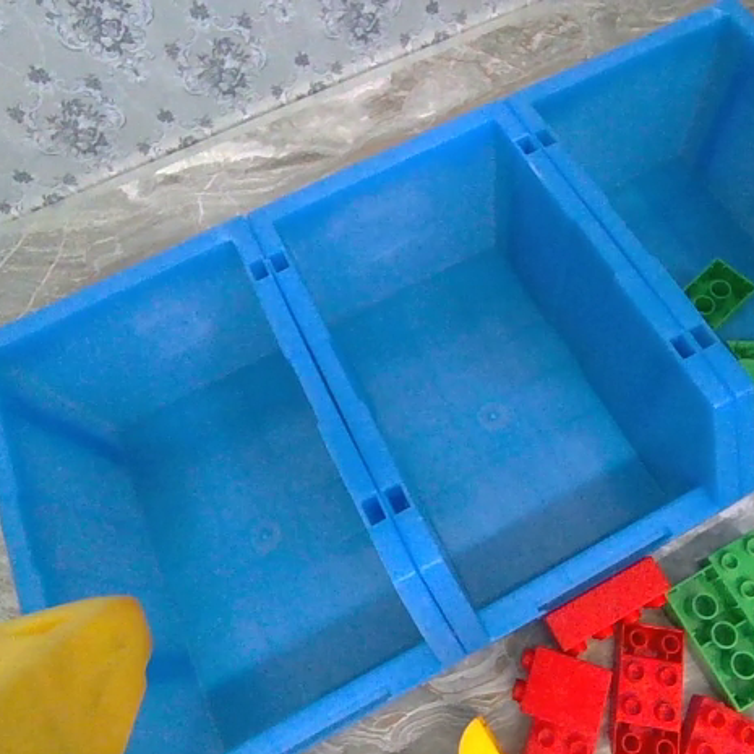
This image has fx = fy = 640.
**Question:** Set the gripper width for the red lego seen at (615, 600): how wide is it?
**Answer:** Roughly 0.8 inches.

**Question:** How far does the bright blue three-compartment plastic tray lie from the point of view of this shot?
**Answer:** It's about 10.9 inches away.

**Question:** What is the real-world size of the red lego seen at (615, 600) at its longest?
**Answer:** 2.5 inches.

